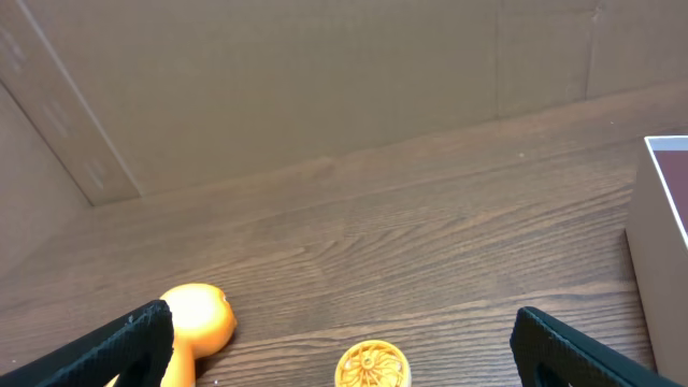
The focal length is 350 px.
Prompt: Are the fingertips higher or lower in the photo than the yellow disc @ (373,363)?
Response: Higher.

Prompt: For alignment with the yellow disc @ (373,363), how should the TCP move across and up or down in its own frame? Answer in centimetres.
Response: Right by 1.9 centimetres, down by 13.6 centimetres.

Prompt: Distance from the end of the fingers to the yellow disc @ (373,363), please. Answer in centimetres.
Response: 16.5 centimetres.

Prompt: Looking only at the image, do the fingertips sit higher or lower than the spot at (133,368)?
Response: Higher.

